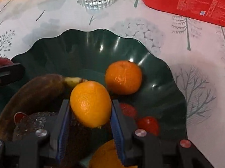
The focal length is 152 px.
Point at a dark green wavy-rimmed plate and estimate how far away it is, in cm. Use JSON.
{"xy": [161, 92], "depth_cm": 15.2}
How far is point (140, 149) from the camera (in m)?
0.069
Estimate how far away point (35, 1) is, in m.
0.332
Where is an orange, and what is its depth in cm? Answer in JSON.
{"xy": [90, 103], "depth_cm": 10.3}
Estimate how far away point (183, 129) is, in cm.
12.1
